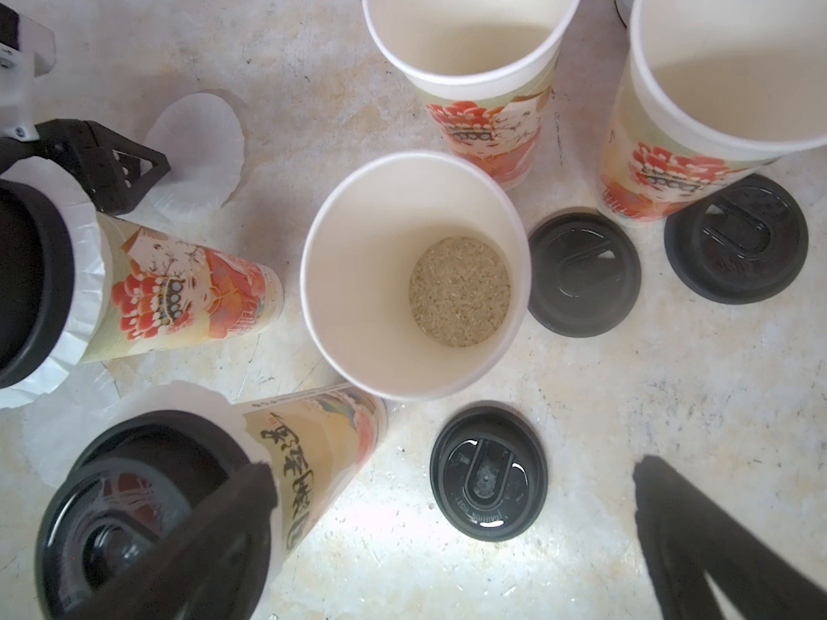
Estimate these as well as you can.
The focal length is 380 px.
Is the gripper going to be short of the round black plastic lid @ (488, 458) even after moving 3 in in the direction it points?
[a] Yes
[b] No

a

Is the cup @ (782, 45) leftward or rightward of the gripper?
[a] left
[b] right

b

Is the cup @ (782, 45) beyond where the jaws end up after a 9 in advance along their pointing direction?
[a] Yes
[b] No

b

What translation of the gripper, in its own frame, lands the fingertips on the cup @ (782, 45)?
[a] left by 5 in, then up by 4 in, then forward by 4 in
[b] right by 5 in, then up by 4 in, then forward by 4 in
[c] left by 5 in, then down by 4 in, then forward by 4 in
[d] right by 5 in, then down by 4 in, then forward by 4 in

b

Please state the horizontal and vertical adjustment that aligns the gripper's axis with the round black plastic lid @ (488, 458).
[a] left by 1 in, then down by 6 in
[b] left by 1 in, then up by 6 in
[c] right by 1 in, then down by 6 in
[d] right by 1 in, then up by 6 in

c

